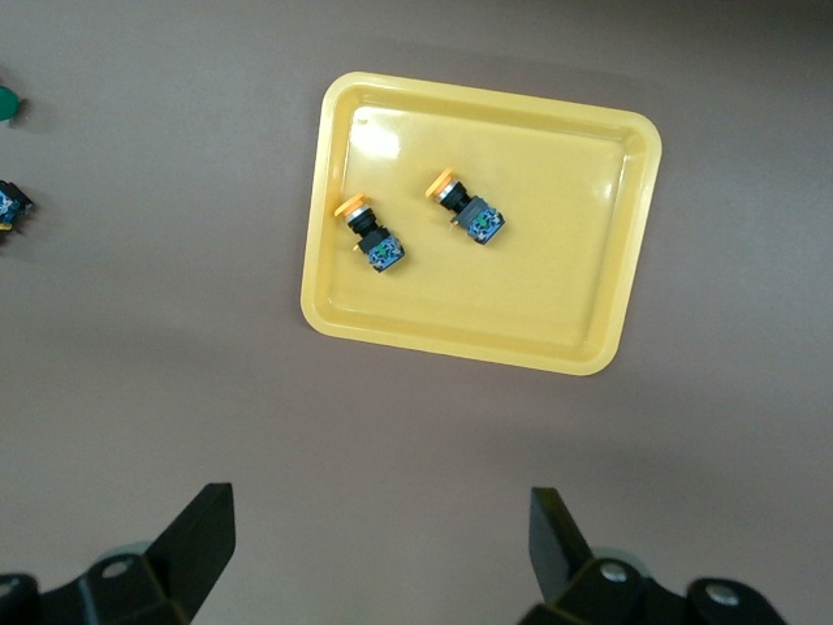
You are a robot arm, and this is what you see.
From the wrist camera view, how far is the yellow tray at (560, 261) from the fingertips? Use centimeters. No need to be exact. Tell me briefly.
Right now, the yellow tray at (560, 261) is 42 centimeters from the gripper tips.

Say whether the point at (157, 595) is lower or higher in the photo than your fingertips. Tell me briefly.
In the photo, the point at (157, 595) appears lower than the fingertips.

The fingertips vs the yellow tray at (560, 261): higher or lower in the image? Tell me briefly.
In the image, the fingertips appear lower than the yellow tray at (560, 261).

